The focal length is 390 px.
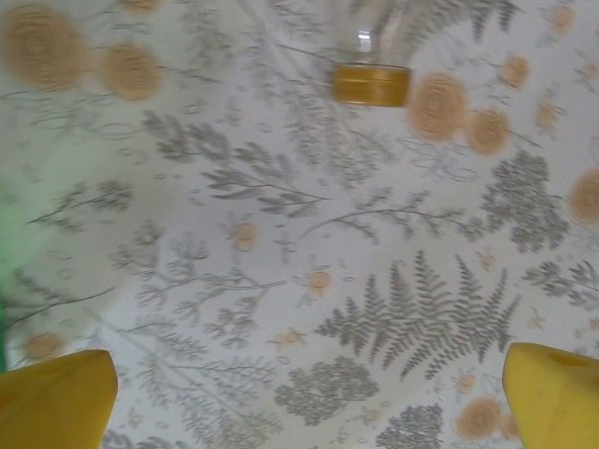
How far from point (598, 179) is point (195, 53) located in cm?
28.8

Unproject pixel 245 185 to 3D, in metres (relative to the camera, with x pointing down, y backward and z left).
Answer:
(-0.023, -0.223, 0.031)

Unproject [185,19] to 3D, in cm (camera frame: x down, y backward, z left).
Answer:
(-10.5, -19.5, 5.8)

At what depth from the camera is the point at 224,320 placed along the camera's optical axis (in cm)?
24.2

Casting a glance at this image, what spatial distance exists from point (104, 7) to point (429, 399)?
1.080 feet

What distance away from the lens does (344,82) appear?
0.188 metres

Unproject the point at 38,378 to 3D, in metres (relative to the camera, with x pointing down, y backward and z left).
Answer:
(0.031, -0.077, 0.053)

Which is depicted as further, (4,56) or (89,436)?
(4,56)

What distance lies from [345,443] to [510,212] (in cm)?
20.9

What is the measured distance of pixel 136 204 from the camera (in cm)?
21.3

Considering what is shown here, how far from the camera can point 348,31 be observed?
0.701 ft

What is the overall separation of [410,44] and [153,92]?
0.481 feet

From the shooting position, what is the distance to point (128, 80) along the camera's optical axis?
0.645 feet

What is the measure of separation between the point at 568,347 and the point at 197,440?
11.82 inches

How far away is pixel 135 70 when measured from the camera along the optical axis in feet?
0.644

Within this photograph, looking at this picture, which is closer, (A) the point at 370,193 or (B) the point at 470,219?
(A) the point at 370,193

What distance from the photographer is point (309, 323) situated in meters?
0.256

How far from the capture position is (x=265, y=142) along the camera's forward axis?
0.220 m

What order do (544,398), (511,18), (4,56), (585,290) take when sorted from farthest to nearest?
(585,290) > (511,18) > (4,56) > (544,398)

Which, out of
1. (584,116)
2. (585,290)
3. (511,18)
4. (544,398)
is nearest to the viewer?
(544,398)

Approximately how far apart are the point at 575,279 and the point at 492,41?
194mm

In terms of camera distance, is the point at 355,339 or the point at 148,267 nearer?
the point at 148,267

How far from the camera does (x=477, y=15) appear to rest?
22.7 cm
